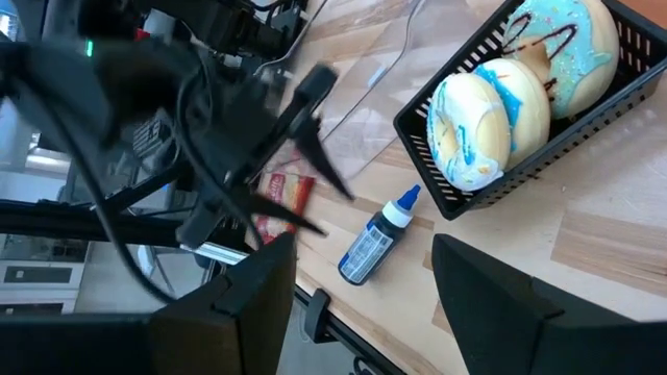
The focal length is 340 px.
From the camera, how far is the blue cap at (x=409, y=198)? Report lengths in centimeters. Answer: 33.0 centimeters.
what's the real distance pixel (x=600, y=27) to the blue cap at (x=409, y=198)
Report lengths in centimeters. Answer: 18.9 centimeters.
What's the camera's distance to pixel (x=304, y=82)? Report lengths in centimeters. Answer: 26.9 centimeters.
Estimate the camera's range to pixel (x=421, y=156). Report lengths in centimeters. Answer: 28.7 centimeters.
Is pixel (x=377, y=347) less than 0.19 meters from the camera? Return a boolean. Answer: False
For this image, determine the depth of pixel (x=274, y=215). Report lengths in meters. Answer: 0.277 meters.
